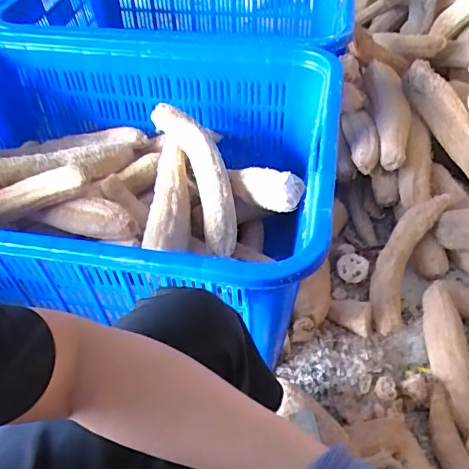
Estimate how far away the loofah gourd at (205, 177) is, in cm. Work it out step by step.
Endpoints: (163, 103), (230, 256)
Actual size ~ 32.0 cm
Size in pixels = sqrt((230 - 163)**2 + (256 - 103)**2) = 167 px
Focal length ~ 490 px
Depth = focal length * actual size / size in pixels = 490 * 32.0 / 167 = 93.9 cm
